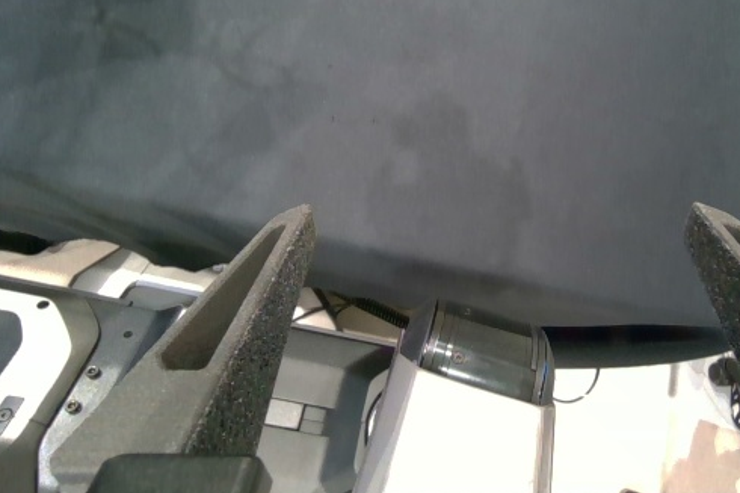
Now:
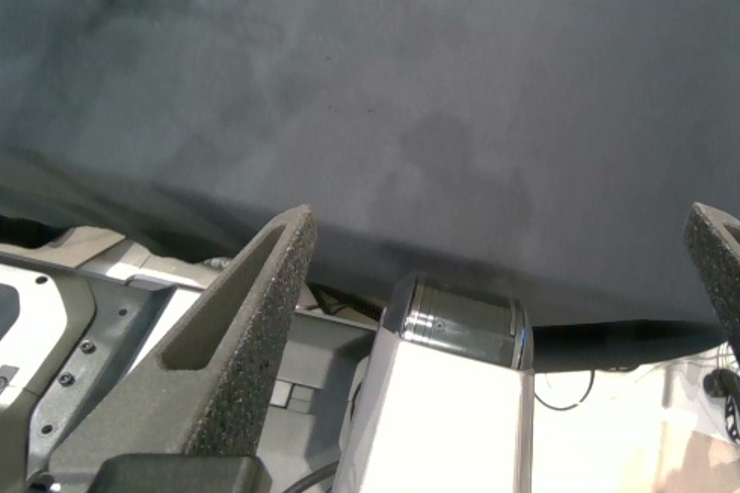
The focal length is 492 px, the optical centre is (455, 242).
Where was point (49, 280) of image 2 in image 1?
[50, 304]
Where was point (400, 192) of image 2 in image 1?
[408, 204]
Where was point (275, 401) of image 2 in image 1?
[286, 422]
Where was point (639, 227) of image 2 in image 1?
[652, 233]
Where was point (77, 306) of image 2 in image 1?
[81, 329]
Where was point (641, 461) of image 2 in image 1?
[648, 453]
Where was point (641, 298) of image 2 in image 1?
[655, 306]
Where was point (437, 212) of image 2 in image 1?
[446, 224]
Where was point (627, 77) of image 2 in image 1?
[637, 78]
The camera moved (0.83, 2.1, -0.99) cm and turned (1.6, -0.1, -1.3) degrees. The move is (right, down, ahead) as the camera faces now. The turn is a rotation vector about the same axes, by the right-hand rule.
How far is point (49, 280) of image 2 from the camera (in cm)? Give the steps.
Same point in image 1: (50, 304)
Lens distortion: small
Without the rotation = (50, 304) rotated by (-1.6, 0.1, 1.3) degrees = (49, 309)
Parallax in y = 309 - 280 = 29 px
Pixels from centre = 309 - 242 = 67 px
Depth = (focal length * move down - pixels from centre * move ahead) / parallax = (492 * 2.1 - 67 * (-0.99)) / 29 = (1033.2 - (-66.33)) / 29 = 1099.53 / 29 = 37.9 cm
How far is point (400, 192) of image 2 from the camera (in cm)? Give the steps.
Same point in image 1: (408, 204)
Lens distortion: small
Without the rotation = (408, 204) rotated by (-1.6, 0.1, 1.3) degrees = (410, 217)
Parallax in y = 217 - 192 = 25 px
Pixels from centre = 217 - 242 = -25 px
Depth = (focal length * move down - pixels from centre * move ahead) / parallax = (492 * 2.1 - (-25) * (-0.99)) / 25 = (1033.2 - 24.75) / 25 = 1008.45 / 25 = 40.3 cm
